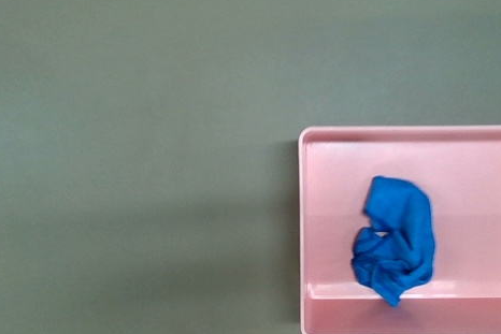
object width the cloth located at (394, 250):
0.096m
